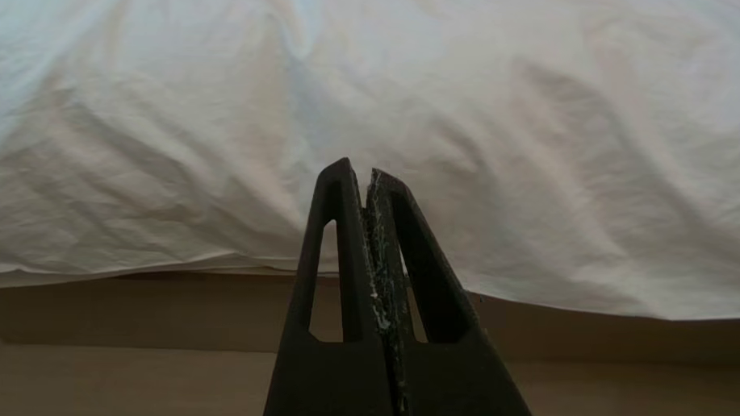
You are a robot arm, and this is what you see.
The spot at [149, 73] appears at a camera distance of 43.9 cm.
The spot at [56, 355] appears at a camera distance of 83.8 cm.
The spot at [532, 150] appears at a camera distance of 45.5 cm.
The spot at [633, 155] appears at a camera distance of 46.4 cm.
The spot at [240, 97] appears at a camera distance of 44.8 cm.
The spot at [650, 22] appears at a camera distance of 48.8 cm.
